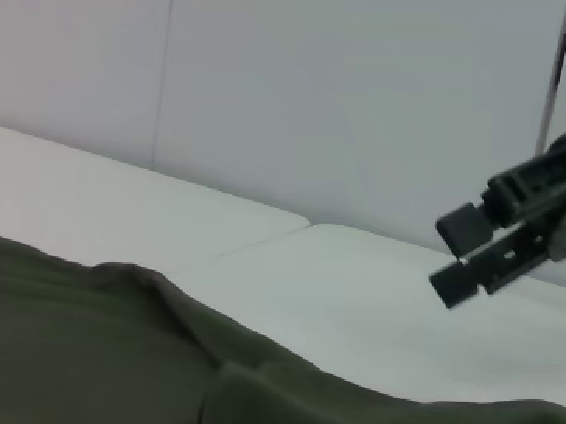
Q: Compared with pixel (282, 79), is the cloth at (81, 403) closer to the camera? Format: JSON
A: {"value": true}
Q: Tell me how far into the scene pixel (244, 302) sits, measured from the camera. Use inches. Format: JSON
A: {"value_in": 24.8}
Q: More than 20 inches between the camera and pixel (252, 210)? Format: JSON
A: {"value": true}
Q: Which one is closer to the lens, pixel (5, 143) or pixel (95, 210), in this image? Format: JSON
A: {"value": "pixel (95, 210)"}
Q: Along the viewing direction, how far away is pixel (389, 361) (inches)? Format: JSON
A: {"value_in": 22.4}
